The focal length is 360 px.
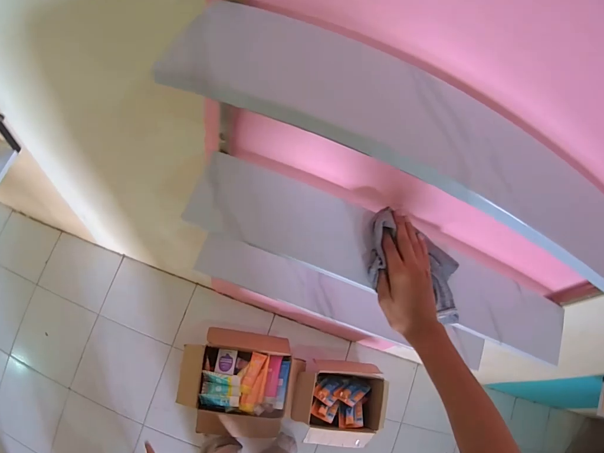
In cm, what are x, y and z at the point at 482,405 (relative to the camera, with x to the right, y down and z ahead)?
(19.8, 18.1, 31.8)

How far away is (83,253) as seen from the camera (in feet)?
3.825

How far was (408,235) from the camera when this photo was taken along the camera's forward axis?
44.9 centimetres

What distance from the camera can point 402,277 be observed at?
0.415 m

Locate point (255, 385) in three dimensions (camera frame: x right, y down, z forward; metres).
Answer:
(-0.137, 0.474, 1.011)

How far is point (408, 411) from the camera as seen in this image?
3.997ft

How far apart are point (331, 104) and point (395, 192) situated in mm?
273

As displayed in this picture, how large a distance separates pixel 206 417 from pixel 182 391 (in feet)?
0.391

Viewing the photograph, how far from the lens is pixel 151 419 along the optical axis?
1.008 metres

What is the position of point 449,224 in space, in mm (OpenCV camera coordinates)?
(211, -8, 489)

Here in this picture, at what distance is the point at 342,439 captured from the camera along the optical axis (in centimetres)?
99.5

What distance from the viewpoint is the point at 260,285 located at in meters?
0.664

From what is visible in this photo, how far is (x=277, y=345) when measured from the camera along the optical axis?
3.738 ft

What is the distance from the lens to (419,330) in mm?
395

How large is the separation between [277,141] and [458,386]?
369 millimetres
